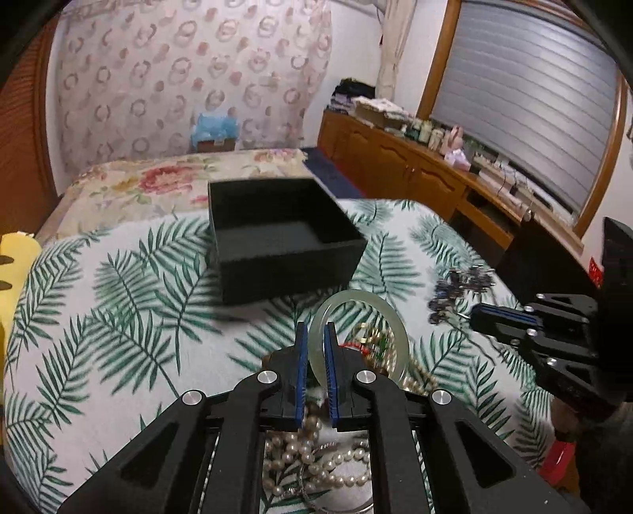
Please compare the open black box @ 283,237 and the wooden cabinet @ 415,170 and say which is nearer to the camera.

The open black box.

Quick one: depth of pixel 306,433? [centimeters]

13.1 cm.

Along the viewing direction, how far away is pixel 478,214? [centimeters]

103.3 cm.

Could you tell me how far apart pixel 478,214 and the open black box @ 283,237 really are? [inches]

46.7 in.

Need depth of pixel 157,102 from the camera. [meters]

1.201 m.

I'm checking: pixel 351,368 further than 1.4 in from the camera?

Yes.

